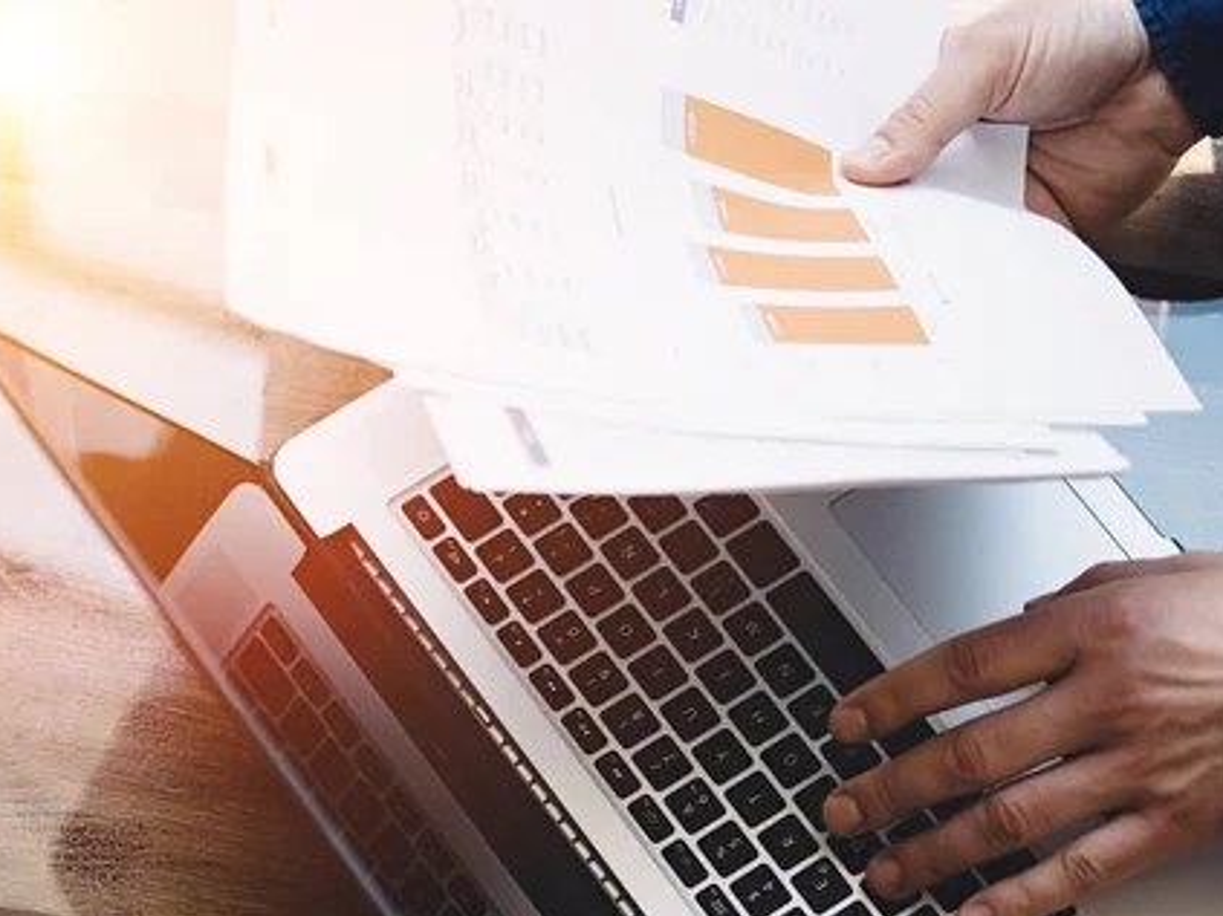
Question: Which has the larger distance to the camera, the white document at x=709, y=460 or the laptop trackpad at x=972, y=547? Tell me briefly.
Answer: Probably the laptop trackpad.

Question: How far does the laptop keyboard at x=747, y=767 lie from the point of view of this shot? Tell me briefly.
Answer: Its depth is about 912 mm.

